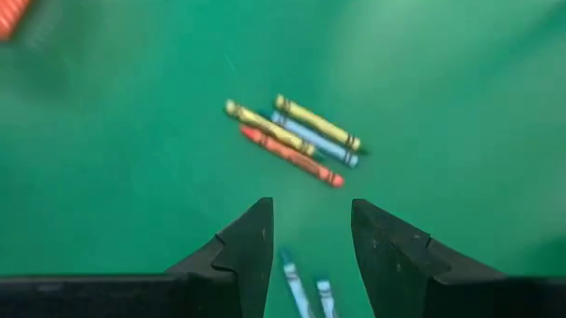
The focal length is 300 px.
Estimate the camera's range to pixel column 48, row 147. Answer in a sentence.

I'd say 218 millimeters.

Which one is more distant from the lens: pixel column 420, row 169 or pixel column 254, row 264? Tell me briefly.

Pixel column 420, row 169, by depth.

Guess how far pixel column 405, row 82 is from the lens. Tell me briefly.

Roughly 280 millimeters.

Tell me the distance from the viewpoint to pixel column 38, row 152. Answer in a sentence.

I'd estimate 216 millimeters.

